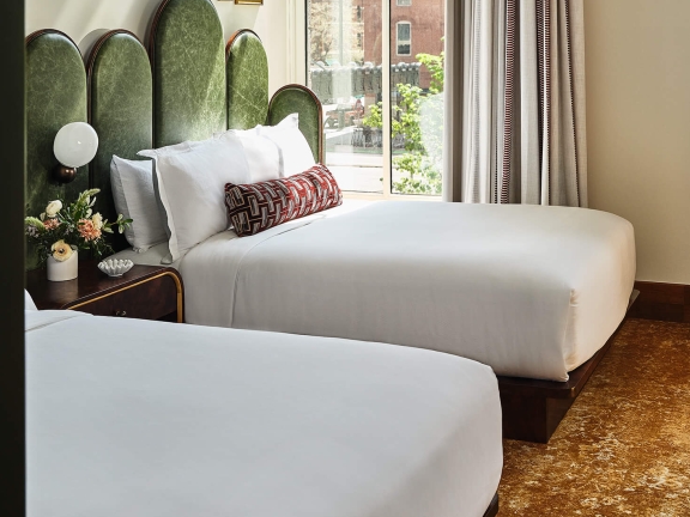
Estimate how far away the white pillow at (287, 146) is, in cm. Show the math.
Edges: (281, 120), (301, 172)
Real size: about 28.1 cm
Size in pixels = sqrt((301 - 281)^2 + (172 - 120)^2) = 56 px
Focal length: about 930 px
Depth = focal length * real size / size in pixels = 930 * 28.1 / 56 = 466.7 cm
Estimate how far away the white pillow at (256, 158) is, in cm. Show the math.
Edges: (226, 131), (280, 177)
Real size: about 33.6 cm
Size in pixels = sqrt((280 - 226)^2 + (177 - 131)^2) = 71 px
Depth = focal length * real size / size in pixels = 930 * 33.6 / 71 = 440.1 cm
